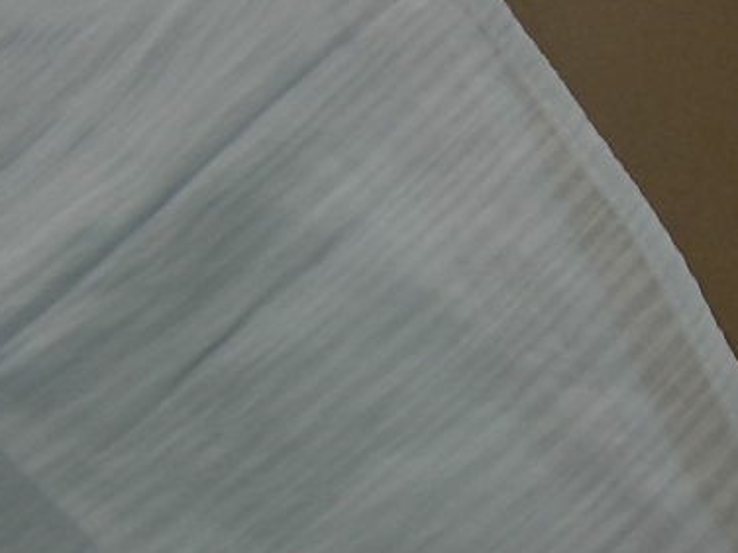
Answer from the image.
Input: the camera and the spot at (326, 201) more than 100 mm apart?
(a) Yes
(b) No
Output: a
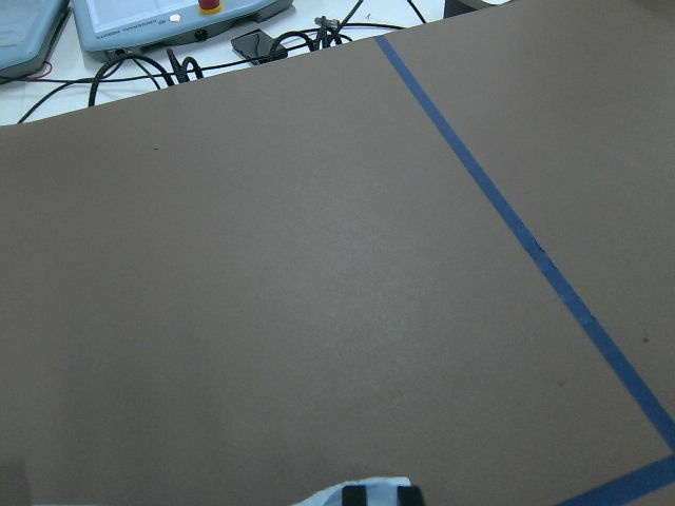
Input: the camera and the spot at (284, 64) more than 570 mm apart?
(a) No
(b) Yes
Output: a
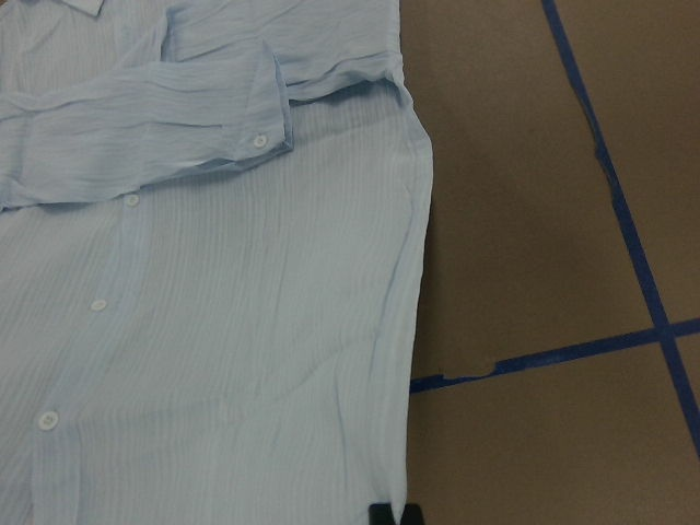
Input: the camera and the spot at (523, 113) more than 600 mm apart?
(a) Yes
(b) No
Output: b
